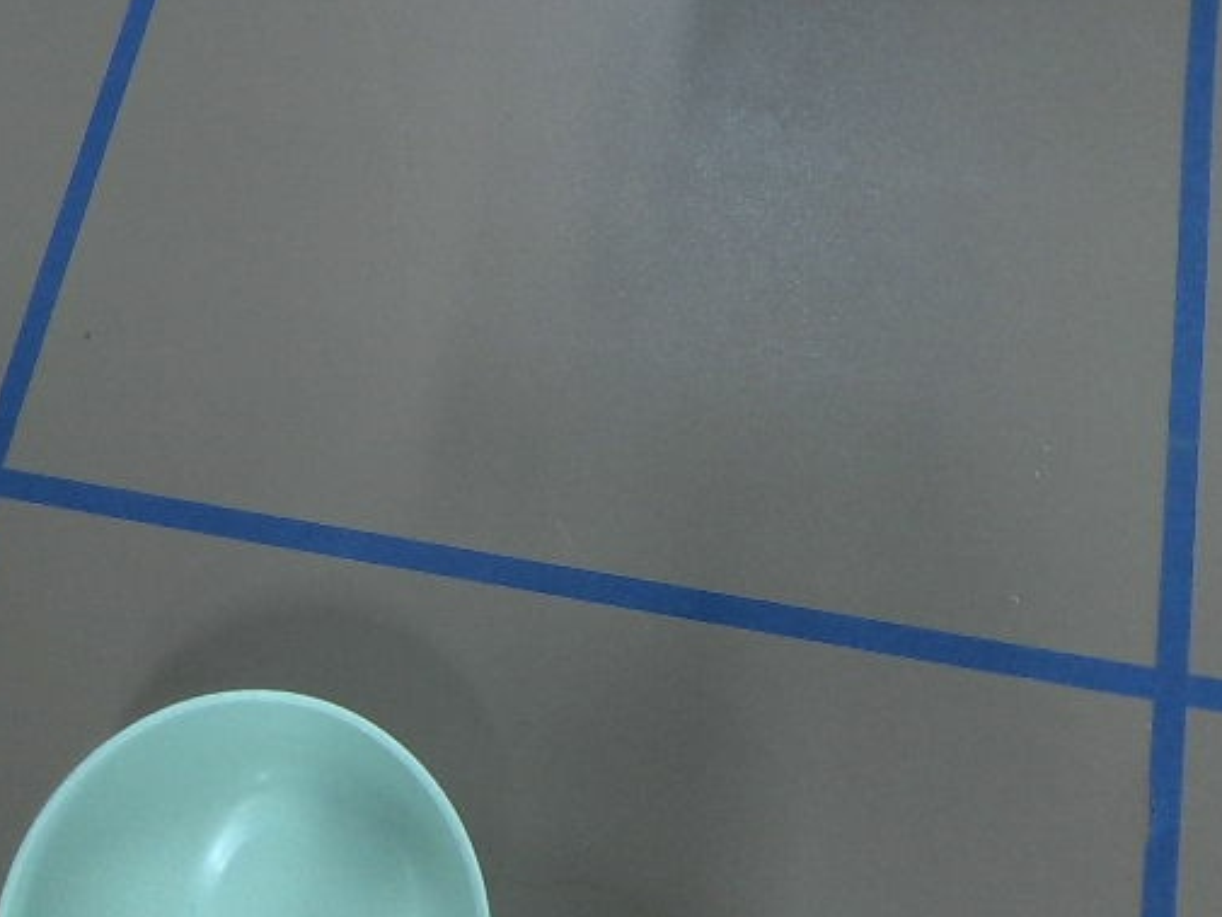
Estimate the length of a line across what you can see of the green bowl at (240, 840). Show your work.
Real size ≈ 12.2 cm
Opposite edges: (32, 823), (463, 823)
Size in pixels = 463 − 32 = 431 px
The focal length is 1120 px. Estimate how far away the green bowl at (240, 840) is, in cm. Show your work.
Depth = focal length × real size / size in pixels = 1120 × 12.2 / 431 = 31.7 cm
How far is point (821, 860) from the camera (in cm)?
34.5
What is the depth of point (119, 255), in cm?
40.8
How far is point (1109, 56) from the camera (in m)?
0.405
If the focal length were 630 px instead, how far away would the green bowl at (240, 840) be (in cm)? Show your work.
Depth = focal length × real size / size in pixels = 630 × 12.2 / 431 = 17.8 cm
